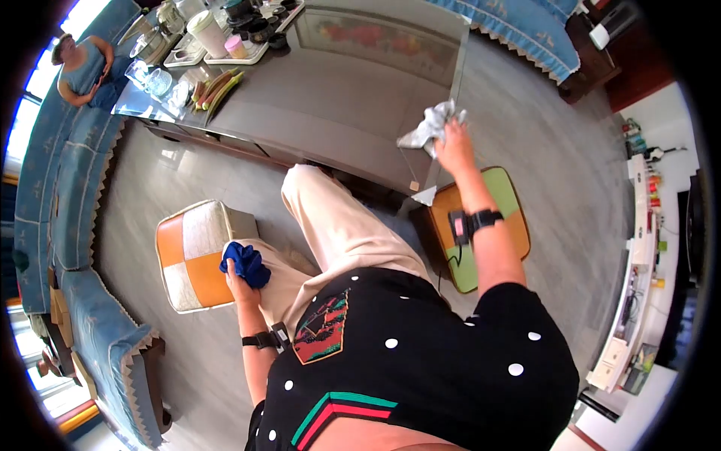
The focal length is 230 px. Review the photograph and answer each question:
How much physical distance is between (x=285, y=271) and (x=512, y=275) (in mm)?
523

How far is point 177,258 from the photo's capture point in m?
0.602

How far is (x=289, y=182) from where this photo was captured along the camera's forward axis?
54.2cm

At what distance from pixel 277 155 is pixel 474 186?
1.877 ft

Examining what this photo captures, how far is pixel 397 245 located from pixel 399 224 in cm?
48.1

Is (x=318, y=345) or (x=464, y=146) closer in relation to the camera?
(x=318, y=345)

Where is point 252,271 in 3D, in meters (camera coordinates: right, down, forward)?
(-0.221, 0.096, 0.471)

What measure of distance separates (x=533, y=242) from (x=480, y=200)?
39.73 inches

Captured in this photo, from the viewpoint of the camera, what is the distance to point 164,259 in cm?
61.3

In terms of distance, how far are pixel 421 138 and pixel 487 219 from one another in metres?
0.237

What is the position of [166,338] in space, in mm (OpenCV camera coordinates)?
(-1108, 656, 917)

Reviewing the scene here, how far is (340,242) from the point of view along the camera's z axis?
20.15 inches

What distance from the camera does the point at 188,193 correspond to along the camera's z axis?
1.000 meters

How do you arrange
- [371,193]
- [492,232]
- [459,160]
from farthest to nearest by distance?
[371,193]
[459,160]
[492,232]

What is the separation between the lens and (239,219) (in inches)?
38.45

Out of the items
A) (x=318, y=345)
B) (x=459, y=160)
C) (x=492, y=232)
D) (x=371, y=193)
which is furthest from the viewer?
(x=371, y=193)

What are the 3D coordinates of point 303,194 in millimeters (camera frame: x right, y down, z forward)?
(-114, -78, 524)

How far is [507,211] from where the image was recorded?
0.603 m

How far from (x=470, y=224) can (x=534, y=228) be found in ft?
3.326

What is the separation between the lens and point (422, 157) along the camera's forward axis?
1.662 feet

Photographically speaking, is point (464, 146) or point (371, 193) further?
point (371, 193)

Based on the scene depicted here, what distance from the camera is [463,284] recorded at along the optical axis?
0.639 metres
